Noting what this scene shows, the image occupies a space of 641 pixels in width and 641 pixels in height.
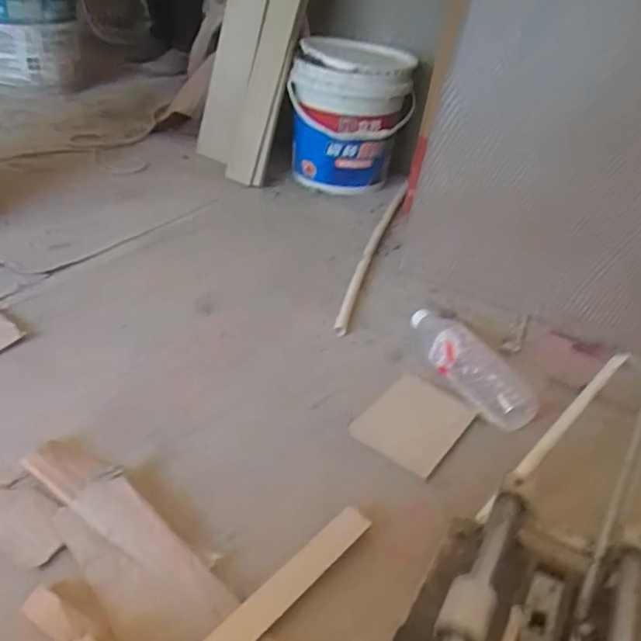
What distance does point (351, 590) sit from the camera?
0.533m

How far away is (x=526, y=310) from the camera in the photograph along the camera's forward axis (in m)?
0.952

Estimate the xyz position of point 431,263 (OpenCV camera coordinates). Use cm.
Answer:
(19.2, -9.8, 101.2)

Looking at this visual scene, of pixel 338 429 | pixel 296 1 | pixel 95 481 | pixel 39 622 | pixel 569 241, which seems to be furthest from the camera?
pixel 296 1

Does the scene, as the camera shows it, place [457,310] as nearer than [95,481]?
No

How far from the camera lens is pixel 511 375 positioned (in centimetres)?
77.3

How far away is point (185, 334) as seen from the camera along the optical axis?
83.4 centimetres

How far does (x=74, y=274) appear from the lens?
0.919 m

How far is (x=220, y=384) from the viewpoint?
0.748 m

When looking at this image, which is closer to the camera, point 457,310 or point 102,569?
point 102,569

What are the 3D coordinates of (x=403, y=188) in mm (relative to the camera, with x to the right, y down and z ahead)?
(186, -297, 1318)

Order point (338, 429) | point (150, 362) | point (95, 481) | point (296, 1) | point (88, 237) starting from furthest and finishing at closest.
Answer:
point (296, 1) > point (88, 237) > point (150, 362) > point (338, 429) > point (95, 481)

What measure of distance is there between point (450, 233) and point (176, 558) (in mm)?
691

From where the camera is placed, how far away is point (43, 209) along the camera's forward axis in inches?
42.35

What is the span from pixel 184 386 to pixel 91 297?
247 millimetres

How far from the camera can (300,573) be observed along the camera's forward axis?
547mm

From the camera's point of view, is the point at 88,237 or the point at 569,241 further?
the point at 88,237

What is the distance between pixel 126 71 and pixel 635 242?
1.572m

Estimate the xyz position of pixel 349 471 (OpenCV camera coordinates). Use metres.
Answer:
(0.033, 0.169, 0.657)

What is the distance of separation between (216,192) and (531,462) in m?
0.847

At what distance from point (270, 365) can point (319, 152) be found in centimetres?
62.9

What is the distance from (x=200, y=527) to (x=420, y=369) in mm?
373

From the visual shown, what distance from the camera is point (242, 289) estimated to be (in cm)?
96.0
